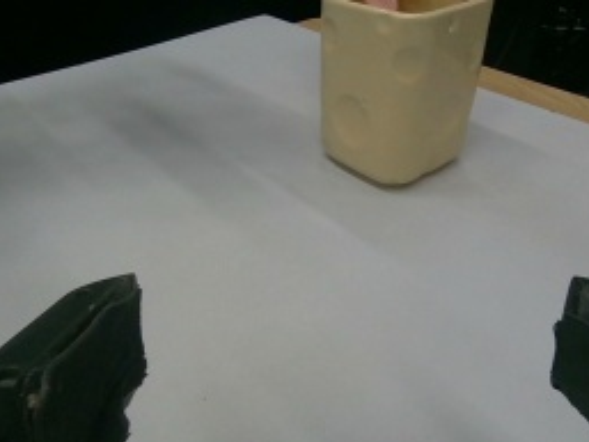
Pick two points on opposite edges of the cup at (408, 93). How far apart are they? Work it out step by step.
Actual size ≈ 9.5 cm
Edges: (322, 93), (473, 93)
Apparent size = 473 - 322 = 151 px
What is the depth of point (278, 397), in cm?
21.6
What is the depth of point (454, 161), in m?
0.355
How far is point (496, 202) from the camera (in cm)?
31.9
